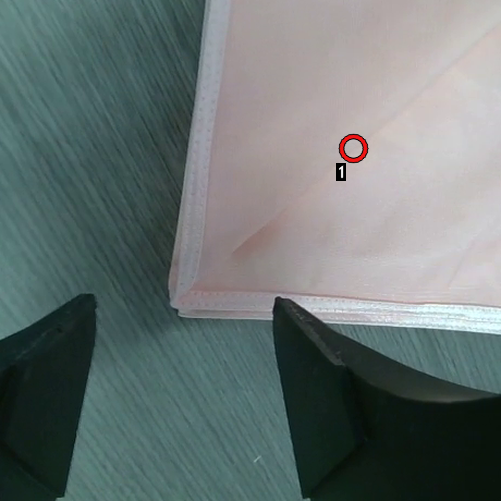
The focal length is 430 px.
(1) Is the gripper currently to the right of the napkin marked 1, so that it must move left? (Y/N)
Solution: N
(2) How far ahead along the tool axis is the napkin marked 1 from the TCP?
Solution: approximately 61 mm
